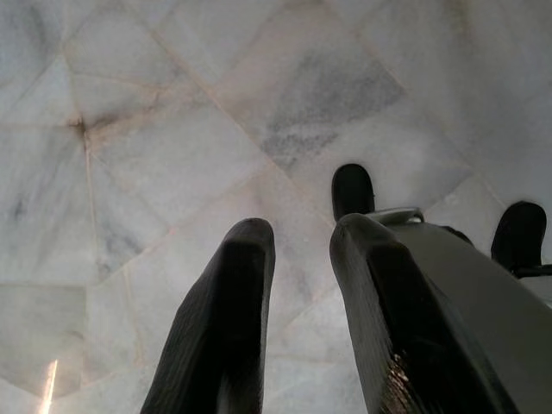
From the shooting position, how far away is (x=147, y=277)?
70.7cm

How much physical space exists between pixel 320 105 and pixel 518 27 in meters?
0.355

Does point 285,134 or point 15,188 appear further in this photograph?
point 15,188

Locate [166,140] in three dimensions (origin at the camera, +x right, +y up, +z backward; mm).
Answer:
(-215, 127, -669)

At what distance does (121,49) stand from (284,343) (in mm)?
644

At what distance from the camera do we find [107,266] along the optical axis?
0.713m

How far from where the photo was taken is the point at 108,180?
2.270ft

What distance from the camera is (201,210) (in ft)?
2.225

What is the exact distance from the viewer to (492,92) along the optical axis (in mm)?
603

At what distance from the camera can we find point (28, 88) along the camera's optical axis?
27.05 inches

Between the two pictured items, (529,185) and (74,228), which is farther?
(74,228)

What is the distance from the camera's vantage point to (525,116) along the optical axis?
0.602 m

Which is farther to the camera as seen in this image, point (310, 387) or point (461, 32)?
point (310, 387)

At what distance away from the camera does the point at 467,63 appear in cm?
60.3

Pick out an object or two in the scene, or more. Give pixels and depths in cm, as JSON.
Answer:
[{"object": "marble floor", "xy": [172, 128], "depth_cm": 66.5}]

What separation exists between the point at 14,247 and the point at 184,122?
45.5 centimetres

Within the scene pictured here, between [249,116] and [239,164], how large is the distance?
0.293ft

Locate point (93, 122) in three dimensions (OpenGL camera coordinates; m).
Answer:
(-0.361, 0.164, -0.681)
